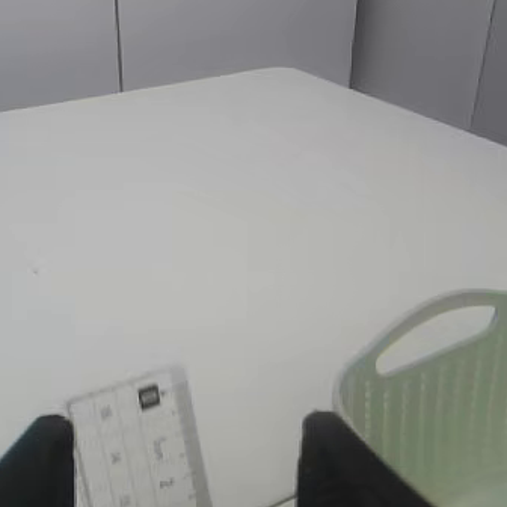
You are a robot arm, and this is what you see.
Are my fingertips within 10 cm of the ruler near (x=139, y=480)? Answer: Yes
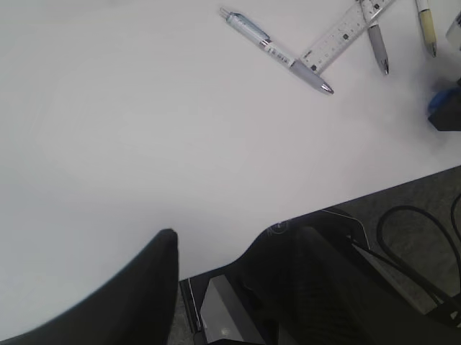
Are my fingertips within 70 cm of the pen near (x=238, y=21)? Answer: Yes
